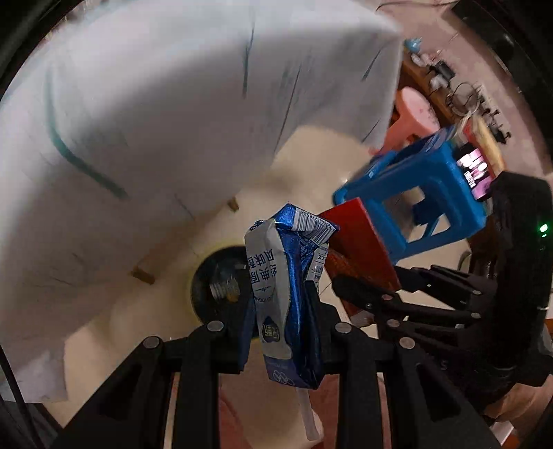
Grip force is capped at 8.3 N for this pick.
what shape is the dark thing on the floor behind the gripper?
roundish
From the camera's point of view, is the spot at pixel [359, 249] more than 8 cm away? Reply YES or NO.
YES
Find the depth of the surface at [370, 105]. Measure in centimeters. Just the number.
23.7
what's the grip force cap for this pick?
8.3 N
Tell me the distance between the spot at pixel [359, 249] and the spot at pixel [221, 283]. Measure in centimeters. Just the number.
54.3
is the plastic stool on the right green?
no, it's blue
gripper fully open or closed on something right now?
closed on something
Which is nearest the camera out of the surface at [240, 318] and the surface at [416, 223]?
surface at [240, 318]
